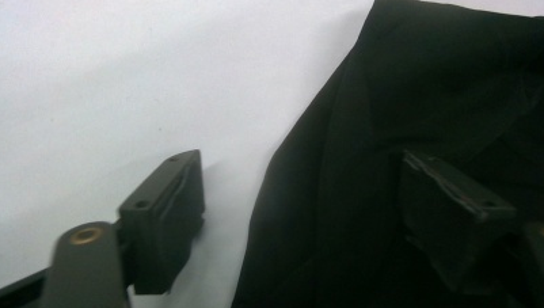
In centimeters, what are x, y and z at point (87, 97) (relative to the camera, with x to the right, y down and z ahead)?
(-7.3, -2.3, 11.6)

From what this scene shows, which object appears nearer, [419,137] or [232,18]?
[419,137]

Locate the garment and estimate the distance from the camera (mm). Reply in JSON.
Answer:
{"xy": [423, 91], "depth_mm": 122}

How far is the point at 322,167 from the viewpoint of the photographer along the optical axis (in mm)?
98

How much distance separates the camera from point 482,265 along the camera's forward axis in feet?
0.221

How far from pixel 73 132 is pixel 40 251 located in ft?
0.140

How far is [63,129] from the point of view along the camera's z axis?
0.361ft

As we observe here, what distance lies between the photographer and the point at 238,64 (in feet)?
0.427

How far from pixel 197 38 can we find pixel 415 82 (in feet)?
0.319

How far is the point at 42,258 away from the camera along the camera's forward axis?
0.305 ft

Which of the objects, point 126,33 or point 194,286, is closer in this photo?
point 194,286

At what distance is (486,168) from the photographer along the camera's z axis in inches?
4.22

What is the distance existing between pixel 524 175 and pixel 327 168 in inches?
2.89

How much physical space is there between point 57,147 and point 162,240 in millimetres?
72

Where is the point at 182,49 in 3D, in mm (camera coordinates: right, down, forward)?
(-40, -46, 130)

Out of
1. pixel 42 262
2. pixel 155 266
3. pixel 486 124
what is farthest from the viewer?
pixel 486 124

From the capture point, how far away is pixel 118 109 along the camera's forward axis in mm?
116

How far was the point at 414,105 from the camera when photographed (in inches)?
4.64
